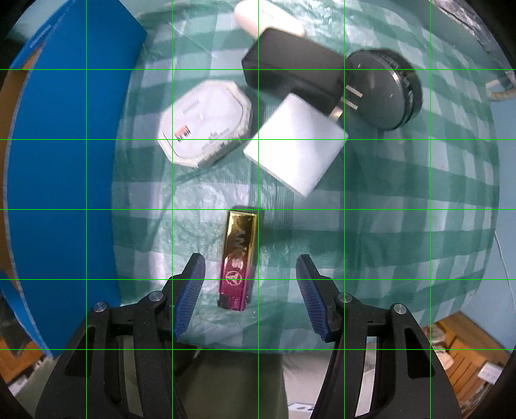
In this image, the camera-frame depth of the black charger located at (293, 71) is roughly 3.7 inches.
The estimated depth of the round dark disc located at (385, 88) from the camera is 3.3 inches.
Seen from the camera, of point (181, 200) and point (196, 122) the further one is point (181, 200).
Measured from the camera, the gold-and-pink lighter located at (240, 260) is 5.5 inches away.
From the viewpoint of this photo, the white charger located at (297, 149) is 4.4 inches away.
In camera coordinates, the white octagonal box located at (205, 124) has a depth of 4.7 inches.
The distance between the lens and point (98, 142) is 4.9 inches.
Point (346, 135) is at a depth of 4.3 inches.
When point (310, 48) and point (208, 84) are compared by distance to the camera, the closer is point (310, 48).
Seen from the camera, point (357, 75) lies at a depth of 3.9 inches.
